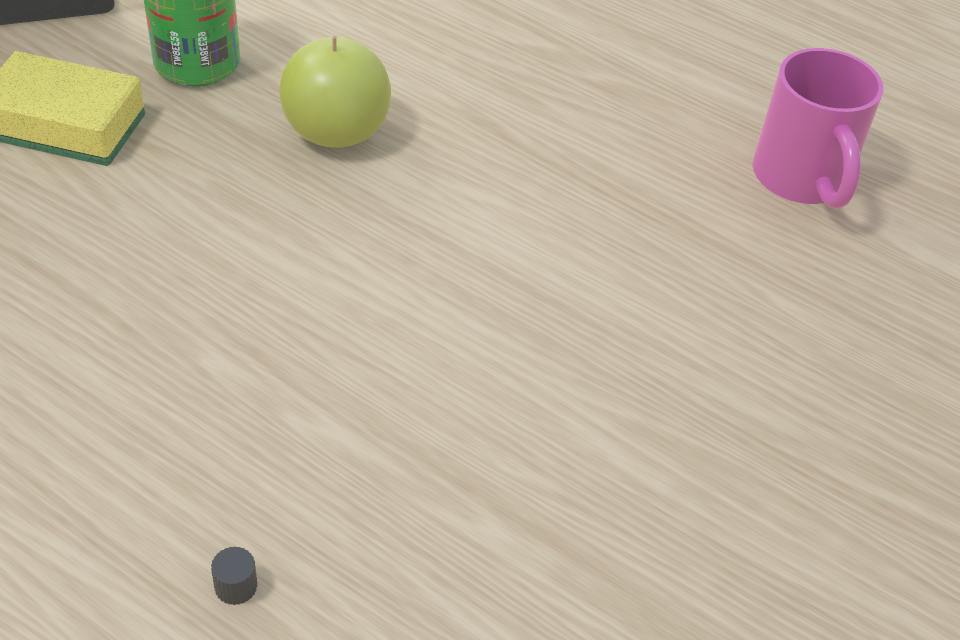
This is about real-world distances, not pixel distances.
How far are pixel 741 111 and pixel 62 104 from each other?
46.1cm

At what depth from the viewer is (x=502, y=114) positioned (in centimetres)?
88.3

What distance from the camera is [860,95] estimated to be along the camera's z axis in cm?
83.2

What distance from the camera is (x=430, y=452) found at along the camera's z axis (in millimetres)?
685

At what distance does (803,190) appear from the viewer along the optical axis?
0.834 meters

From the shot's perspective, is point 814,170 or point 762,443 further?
point 814,170

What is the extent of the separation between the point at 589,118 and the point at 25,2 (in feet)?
1.335

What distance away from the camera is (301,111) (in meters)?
0.808

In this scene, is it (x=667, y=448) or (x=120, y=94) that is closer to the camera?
(x=667, y=448)

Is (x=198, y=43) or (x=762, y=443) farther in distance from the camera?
(x=198, y=43)

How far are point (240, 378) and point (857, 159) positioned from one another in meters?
0.392

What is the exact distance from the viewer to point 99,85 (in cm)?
82.6

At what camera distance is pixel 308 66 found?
2.636 ft

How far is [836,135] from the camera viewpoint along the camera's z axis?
79.2 cm

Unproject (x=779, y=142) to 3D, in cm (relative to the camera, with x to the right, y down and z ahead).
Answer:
(19.3, -11.4, 82.1)

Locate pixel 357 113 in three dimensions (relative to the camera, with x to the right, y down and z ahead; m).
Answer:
(-0.078, -0.131, 0.807)

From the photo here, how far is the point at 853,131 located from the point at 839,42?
0.197 meters

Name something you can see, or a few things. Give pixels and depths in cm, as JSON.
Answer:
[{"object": "sponge", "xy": [67, 108], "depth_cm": 80.8}]
